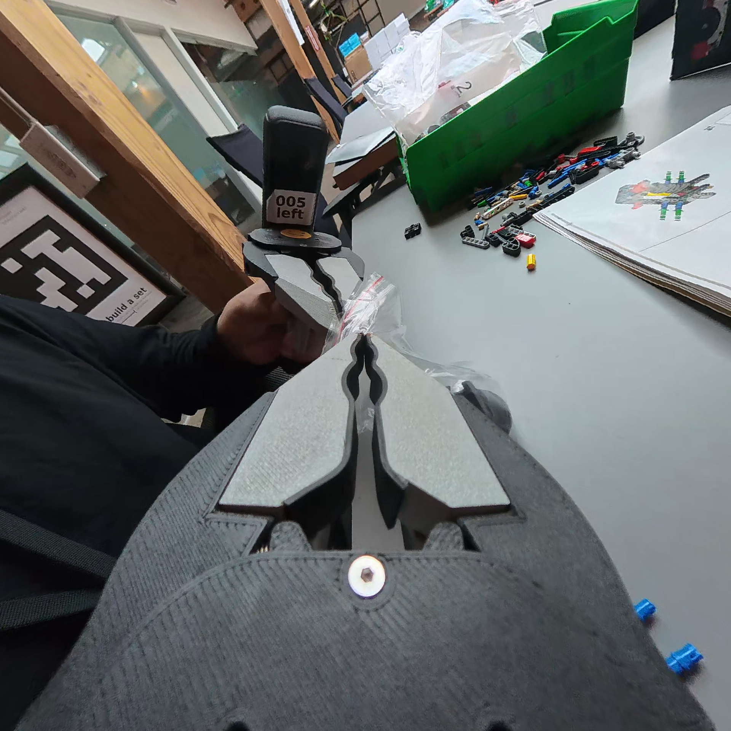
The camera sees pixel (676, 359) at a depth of 19.0 cm.
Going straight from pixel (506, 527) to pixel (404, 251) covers 45.3 cm.
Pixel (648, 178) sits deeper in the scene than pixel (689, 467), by 14.1 cm.
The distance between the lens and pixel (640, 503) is 15.7 cm.
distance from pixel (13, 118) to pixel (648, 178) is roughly 105.7 cm
